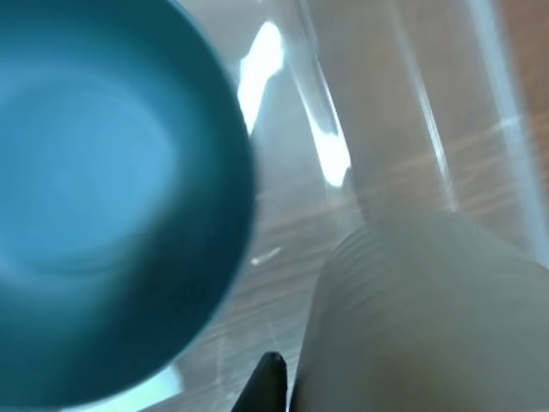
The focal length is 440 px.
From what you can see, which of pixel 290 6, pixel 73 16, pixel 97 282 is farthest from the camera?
pixel 290 6

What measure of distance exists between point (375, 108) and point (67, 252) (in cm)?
19.0

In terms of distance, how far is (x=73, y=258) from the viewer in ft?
0.730

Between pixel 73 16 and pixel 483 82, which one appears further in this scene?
pixel 483 82

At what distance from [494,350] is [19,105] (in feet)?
0.748

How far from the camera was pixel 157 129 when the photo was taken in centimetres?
22.2

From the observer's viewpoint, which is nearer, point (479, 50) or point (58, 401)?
point (58, 401)

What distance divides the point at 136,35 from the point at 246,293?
0.152 metres

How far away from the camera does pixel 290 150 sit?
10.31 inches

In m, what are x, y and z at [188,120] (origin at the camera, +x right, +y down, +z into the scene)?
(-0.041, -0.042, 0.215)

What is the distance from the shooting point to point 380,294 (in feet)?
0.261

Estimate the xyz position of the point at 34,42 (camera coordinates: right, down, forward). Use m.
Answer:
(-0.107, -0.073, 0.201)

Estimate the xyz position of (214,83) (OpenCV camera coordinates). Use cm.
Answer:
(-2.5, -5.1, 18.7)

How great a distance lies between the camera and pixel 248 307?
266 mm

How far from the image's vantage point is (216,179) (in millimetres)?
213

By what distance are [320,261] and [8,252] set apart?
16.5 centimetres

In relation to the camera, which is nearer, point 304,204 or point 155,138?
point 155,138

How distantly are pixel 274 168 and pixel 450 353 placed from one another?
20.8cm

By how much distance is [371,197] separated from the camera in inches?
10.61

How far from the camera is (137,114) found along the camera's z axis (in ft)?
0.723

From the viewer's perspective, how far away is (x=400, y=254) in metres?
0.090

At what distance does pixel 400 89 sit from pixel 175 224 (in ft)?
0.518

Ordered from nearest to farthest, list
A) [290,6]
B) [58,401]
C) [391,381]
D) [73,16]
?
[391,381] → [58,401] → [73,16] → [290,6]
